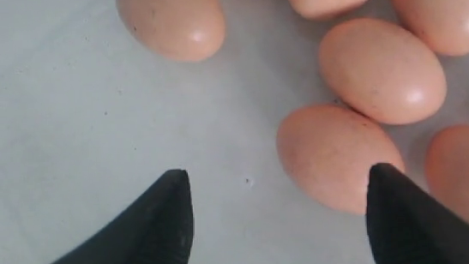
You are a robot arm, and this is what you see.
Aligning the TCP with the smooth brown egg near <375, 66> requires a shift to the right.
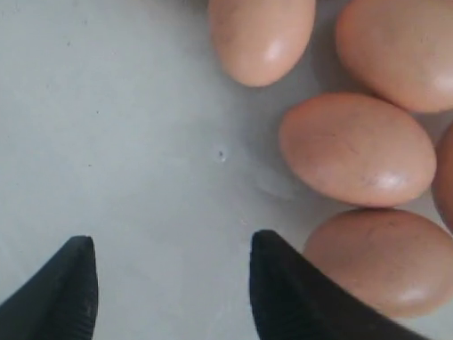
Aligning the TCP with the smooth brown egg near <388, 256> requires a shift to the right.
